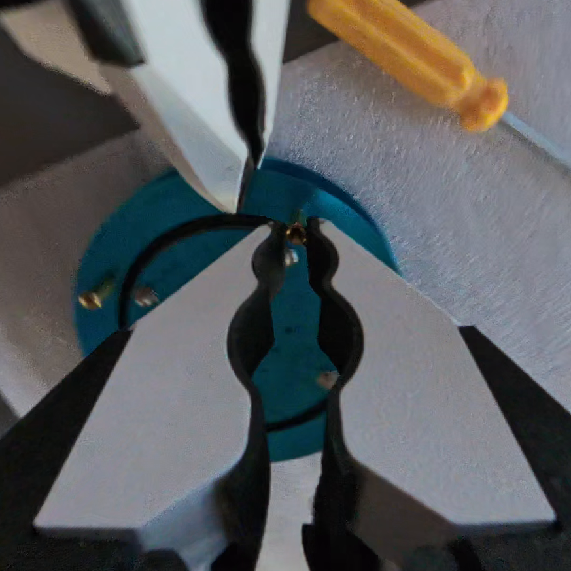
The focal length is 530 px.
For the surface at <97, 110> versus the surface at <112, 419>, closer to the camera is the surface at <112, 419>.
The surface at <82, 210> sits 20.2 cm from the camera.
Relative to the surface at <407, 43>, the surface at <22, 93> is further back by 3.3 cm.
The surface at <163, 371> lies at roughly 8.8 cm from the camera.
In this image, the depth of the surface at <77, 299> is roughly 18.9 cm.
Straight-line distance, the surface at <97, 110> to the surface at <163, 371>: 13.3 cm.
